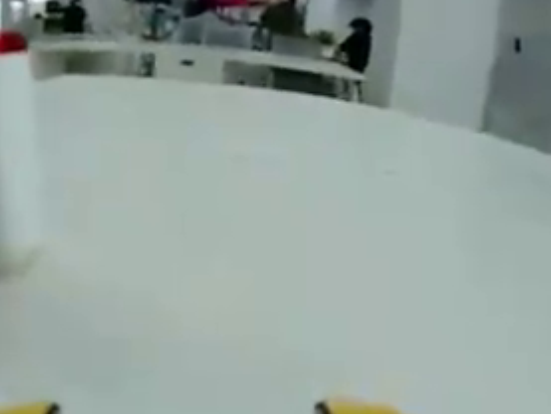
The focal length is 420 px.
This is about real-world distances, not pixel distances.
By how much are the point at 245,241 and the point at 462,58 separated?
8.747 feet

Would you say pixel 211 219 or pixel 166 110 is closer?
pixel 211 219

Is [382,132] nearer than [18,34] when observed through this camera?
No

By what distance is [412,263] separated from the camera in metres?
0.287

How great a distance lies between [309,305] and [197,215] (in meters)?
0.118

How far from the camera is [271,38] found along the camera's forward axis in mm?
3468

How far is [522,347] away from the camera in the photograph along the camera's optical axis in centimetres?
21.2

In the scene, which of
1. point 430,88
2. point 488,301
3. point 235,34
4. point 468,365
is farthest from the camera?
point 235,34

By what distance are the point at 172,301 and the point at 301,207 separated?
0.165 m

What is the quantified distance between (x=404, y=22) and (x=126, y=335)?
264.6 centimetres

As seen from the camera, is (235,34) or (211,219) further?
(235,34)

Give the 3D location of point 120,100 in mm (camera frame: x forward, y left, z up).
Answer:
(678, 265, 190)

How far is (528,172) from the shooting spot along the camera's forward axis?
691 millimetres

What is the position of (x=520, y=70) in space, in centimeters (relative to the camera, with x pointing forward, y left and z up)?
(274.7, -196.7, 105.1)

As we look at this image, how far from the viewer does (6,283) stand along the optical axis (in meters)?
0.188

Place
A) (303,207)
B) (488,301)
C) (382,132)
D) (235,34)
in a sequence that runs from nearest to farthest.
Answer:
(488,301) → (303,207) → (382,132) → (235,34)

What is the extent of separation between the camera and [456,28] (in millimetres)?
2339

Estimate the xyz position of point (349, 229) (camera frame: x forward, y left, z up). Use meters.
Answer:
(0.320, -0.057, -0.017)

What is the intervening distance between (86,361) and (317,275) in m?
0.145

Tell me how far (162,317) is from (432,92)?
2675 mm

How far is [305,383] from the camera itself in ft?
0.557

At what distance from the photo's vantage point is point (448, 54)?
2405 millimetres

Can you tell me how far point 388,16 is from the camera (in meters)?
2.595
